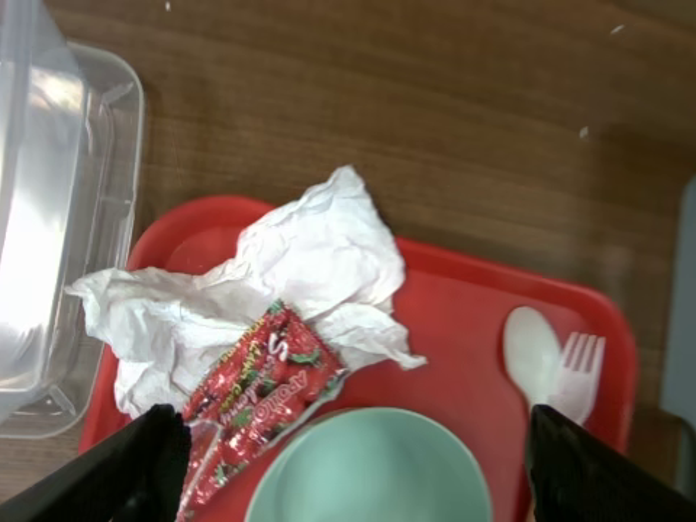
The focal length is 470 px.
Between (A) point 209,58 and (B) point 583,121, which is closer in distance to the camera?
(A) point 209,58

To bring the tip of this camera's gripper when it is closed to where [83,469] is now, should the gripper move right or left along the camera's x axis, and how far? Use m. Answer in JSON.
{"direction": "left", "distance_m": 0.039}

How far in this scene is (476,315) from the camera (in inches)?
11.21

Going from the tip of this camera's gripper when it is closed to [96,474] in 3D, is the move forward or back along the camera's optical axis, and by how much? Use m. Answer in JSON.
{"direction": "back", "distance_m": 0.029}

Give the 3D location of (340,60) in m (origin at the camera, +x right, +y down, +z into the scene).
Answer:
(-0.005, -0.118, 0.276)

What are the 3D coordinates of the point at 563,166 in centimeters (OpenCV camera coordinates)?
(14.2, -6.2, 30.6)

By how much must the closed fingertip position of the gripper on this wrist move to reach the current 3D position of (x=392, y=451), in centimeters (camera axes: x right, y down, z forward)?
(2.4, 7.3, 16.8)

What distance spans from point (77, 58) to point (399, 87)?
17.3cm

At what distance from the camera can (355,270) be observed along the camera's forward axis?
247 mm

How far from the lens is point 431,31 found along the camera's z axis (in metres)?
0.289

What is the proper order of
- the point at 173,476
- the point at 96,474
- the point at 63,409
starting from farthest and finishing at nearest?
the point at 63,409 → the point at 173,476 → the point at 96,474

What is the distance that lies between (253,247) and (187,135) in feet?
0.237

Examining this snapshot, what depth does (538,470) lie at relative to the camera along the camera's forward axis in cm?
8.8

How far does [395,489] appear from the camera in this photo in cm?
26.6

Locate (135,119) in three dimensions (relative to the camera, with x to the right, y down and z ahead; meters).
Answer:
(-0.110, -0.073, 0.245)

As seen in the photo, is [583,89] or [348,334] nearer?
[348,334]

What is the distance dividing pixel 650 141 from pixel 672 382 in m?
0.165

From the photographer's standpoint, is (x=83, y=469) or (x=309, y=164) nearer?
(x=83, y=469)

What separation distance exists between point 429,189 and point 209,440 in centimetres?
18.4

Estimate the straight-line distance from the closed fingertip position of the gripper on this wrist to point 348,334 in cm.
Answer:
15.3

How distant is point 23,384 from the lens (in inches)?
8.90

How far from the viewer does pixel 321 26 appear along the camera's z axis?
10.80 inches

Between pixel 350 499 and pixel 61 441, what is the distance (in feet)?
0.503

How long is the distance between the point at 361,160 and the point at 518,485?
0.723 ft

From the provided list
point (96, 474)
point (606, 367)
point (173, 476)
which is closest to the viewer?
point (96, 474)

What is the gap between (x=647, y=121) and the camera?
32.1 centimetres

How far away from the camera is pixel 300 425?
0.850ft
